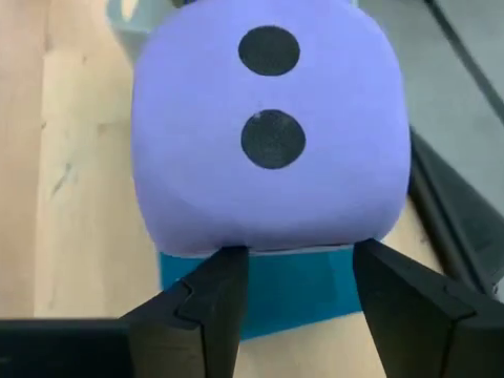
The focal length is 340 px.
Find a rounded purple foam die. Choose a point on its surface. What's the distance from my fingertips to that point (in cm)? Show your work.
Where the fingertips would meet: pixel (298, 248), depth ≈ 10.9 cm
Rounded purple foam die: pixel (270, 129), depth ≈ 9.7 cm
Ahead = object depth − fingertip depth = 9.7 − 10.9 = -1.2 cm
Right of the fingertips ≈ -0.9 cm
Down from the fingertips ≈ -3.6 cm
Straight-line distance = √(ahead² + right² + down²) = √((-1.2)² + (-0.9)² + (-3.6)²) = 3.9 cm
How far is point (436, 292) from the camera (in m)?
0.066
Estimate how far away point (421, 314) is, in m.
0.066
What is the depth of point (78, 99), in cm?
35.0
